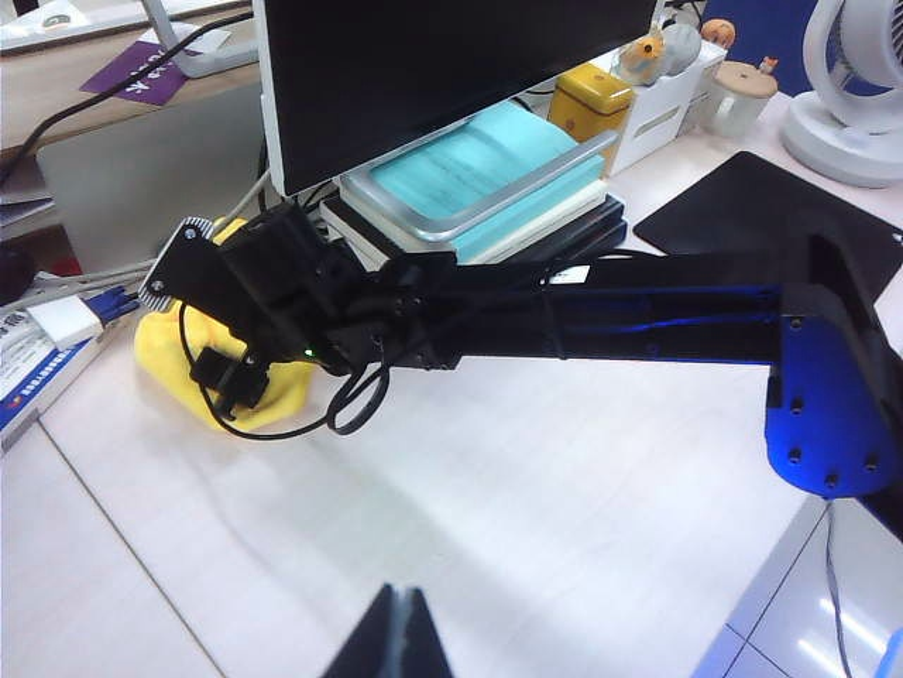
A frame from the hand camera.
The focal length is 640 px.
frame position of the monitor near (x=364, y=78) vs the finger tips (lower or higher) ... Higher.
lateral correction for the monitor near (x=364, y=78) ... Left 6.7cm.
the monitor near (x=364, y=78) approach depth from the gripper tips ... 43.8cm.
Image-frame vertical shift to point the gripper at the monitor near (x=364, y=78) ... Up.
